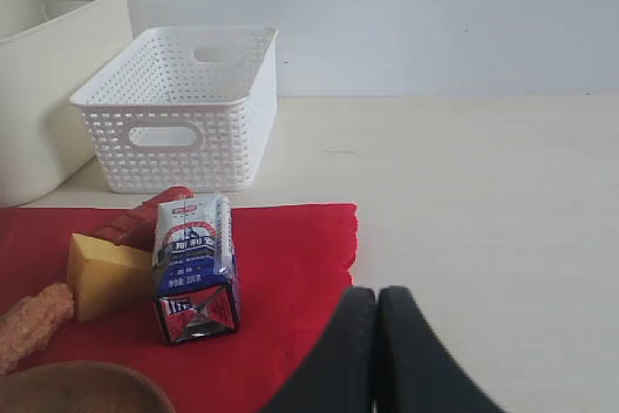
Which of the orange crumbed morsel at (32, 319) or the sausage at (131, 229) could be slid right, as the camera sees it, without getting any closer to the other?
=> the sausage
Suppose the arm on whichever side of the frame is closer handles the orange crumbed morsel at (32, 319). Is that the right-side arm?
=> no
